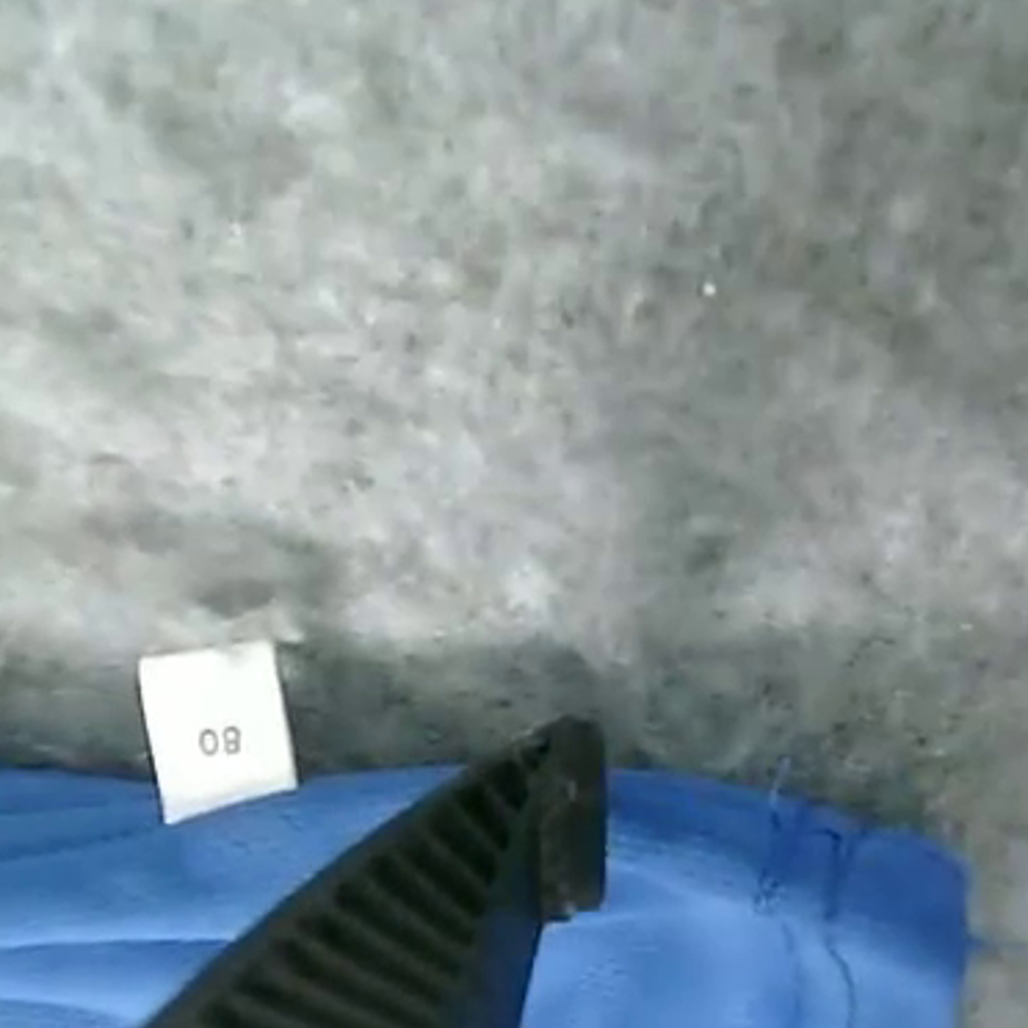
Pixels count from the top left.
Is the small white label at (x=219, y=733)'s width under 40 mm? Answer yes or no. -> yes
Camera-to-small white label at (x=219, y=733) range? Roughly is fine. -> 137 mm
